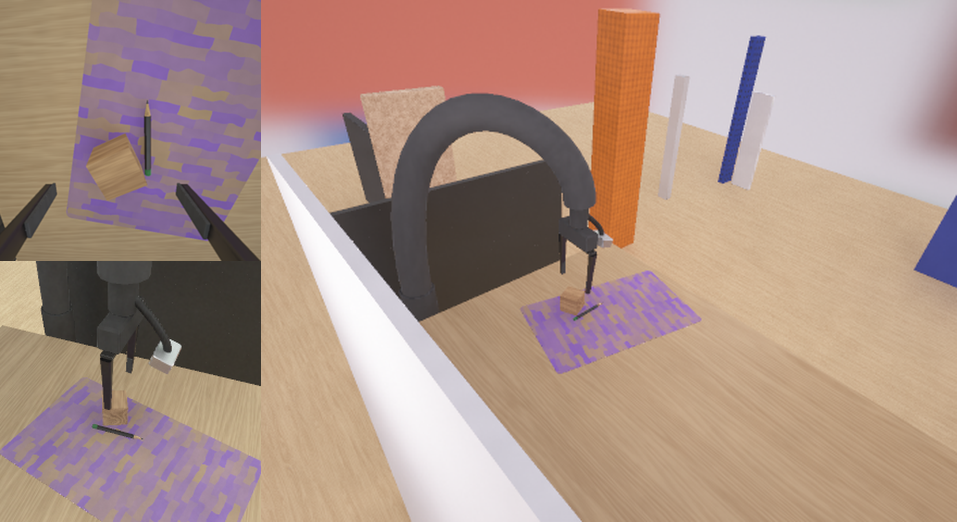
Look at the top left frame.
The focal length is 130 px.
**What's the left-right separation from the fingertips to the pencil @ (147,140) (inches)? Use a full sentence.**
Taken left-right from the claw, the pencil @ (147,140) is located 1.7 in right.

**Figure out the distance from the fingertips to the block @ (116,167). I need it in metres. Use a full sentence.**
The distance separating the block @ (116,167) from the fingertips is 0.030 m.

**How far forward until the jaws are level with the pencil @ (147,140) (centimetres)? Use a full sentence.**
In the gripper's forward direction, the gap from the tips to the pencil @ (147,140) measures 7.1 cm.

